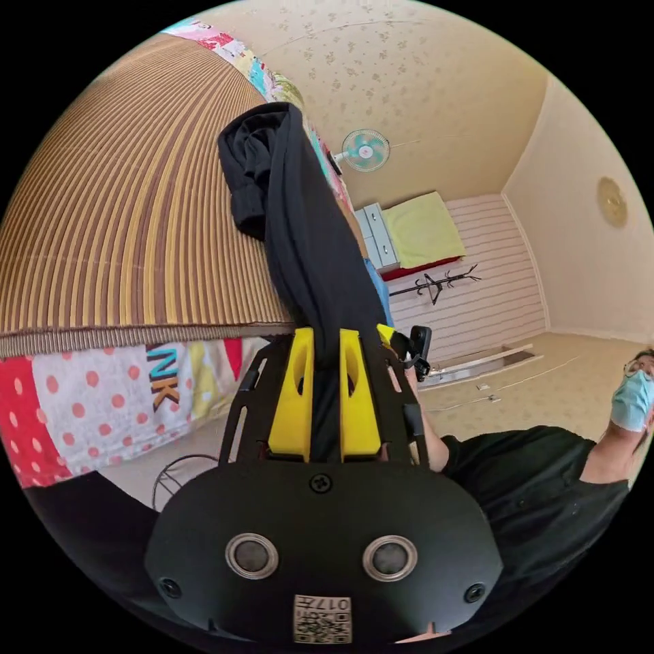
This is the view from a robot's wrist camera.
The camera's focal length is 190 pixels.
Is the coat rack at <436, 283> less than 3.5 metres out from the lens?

yep

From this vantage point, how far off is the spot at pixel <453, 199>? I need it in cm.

219.4 centimetres.

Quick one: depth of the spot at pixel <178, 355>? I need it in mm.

Looks like 151 millimetres.

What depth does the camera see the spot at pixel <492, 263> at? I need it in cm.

Depth: 217.1 centimetres.

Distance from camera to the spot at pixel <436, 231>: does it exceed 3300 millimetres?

nope

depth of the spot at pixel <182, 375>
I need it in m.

About 0.154 metres.

